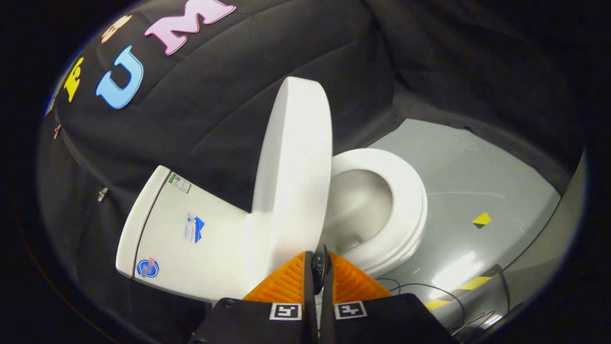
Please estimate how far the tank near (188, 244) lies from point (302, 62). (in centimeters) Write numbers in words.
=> eighty centimetres
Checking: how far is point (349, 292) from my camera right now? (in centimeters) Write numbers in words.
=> eight centimetres
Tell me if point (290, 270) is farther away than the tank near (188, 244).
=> nope
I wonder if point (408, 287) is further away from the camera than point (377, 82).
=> nope
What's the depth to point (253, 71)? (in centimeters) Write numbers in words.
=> sixty-three centimetres
